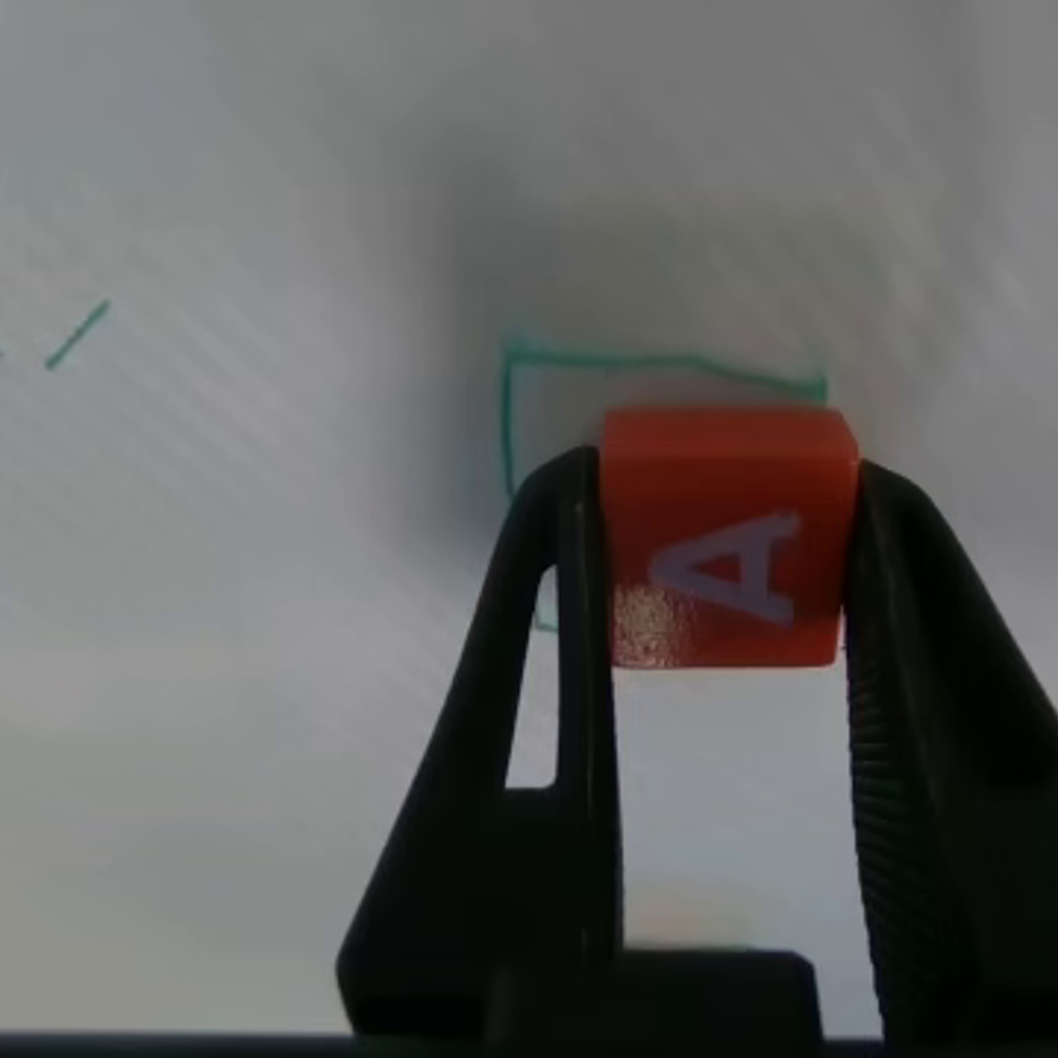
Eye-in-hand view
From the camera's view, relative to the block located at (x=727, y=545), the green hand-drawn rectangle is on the left.
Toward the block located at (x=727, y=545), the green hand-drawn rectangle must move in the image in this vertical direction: down.
